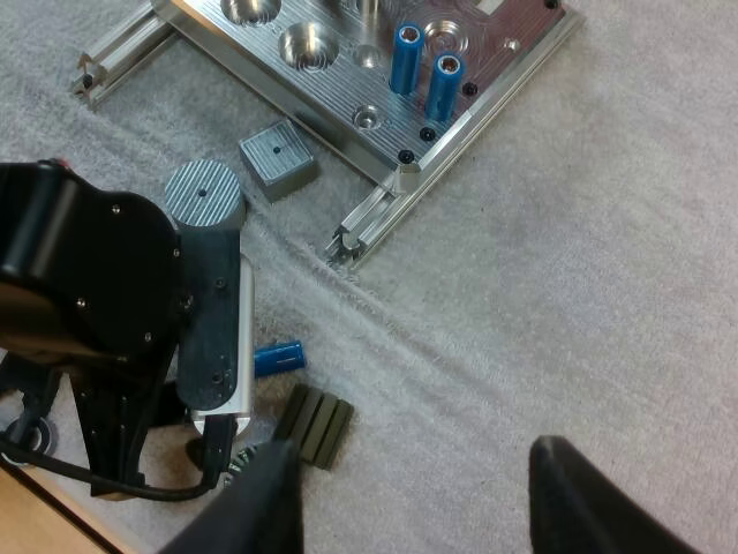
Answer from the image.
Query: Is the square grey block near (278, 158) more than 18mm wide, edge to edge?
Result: Yep.
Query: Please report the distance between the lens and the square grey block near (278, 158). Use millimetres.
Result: 478mm.
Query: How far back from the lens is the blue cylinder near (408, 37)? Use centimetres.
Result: 43.6cm.
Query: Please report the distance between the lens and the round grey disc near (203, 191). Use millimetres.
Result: 466mm.
